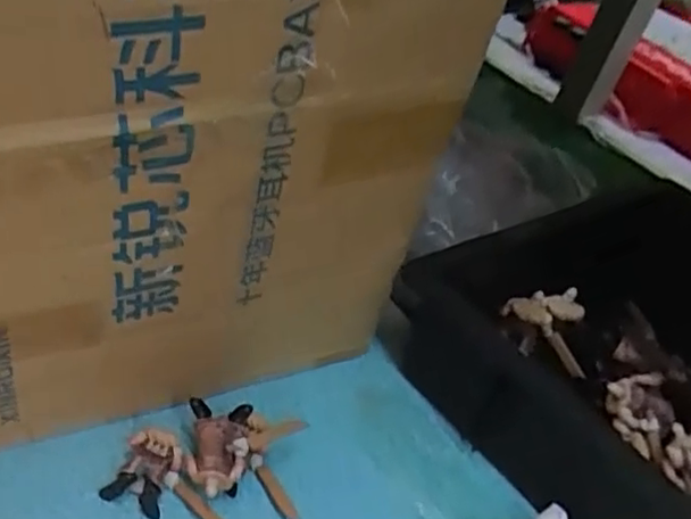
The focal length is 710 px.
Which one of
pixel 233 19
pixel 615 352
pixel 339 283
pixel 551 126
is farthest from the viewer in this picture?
pixel 551 126

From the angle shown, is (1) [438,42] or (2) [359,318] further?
(2) [359,318]

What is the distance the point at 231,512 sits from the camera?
1.389 feet

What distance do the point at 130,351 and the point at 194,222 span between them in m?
0.10

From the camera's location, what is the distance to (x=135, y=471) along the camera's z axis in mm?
407

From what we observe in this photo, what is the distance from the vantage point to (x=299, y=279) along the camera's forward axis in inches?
17.52

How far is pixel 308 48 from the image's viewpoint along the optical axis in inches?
13.11

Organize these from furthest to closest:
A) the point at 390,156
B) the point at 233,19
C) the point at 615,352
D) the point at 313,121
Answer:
1. the point at 615,352
2. the point at 390,156
3. the point at 313,121
4. the point at 233,19

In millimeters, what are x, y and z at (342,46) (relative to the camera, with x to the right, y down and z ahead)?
(-4, -98, 346)

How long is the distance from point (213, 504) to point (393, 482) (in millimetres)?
120

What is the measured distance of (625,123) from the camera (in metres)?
0.94

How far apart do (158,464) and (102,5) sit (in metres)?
0.27

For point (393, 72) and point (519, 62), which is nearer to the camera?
point (393, 72)

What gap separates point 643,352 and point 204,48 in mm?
387

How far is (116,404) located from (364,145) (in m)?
0.22

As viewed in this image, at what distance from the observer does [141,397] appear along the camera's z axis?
442 mm

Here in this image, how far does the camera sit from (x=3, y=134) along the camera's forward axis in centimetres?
27.6

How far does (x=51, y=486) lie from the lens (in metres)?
0.40

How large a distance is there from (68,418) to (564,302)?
36.7 centimetres

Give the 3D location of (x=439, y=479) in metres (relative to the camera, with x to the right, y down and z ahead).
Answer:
(0.059, 0.145, 0.479)

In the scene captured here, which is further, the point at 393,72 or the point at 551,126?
the point at 551,126

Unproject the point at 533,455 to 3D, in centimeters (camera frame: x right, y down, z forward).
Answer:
(11.6, 12.7, 48.2)

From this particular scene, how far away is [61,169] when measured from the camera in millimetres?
298
